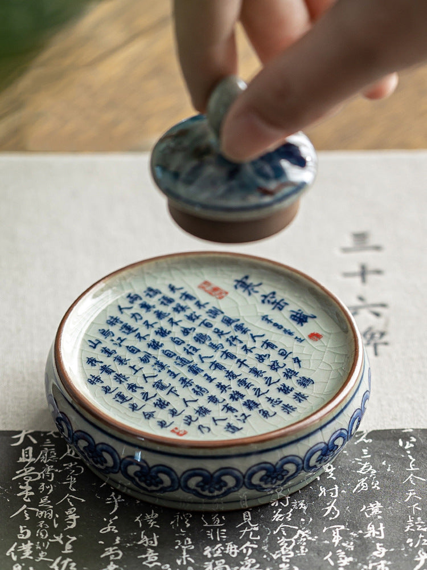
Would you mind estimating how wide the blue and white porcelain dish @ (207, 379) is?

10.4 cm

